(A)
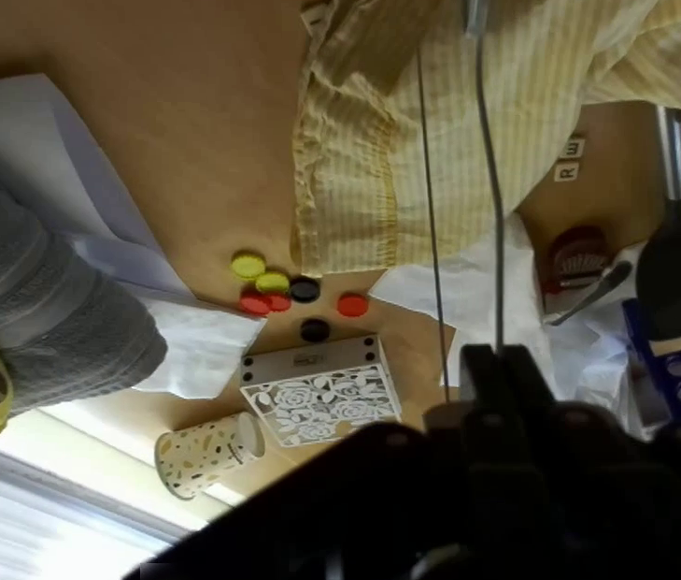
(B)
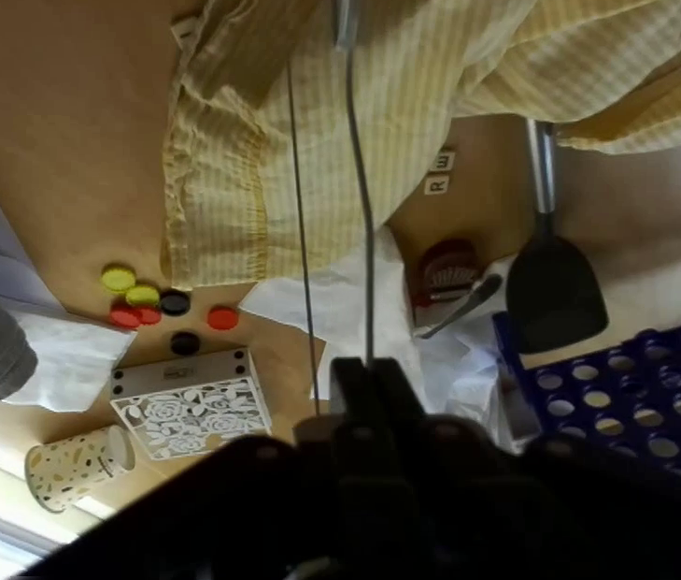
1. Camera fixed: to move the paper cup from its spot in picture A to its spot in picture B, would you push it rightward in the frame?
no
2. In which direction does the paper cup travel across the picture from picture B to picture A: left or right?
right
